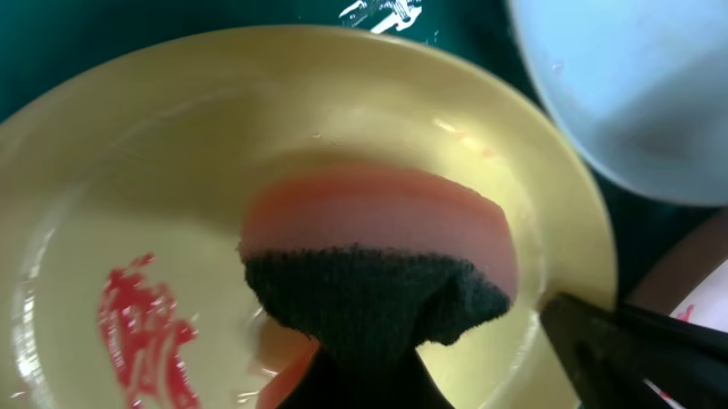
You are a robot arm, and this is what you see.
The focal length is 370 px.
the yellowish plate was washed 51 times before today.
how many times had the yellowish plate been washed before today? 51 times
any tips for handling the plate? grip it by the rim and keep it level so the red stuff doesn't drip.
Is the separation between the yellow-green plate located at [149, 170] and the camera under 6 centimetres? No
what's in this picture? a gripper is holding a pink and dark green sponge-like object over a yellowish plate with red smears on it, with parts of other dishes nearby.
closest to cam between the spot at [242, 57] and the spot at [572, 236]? The spot at [242, 57]
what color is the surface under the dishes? dark green or teal
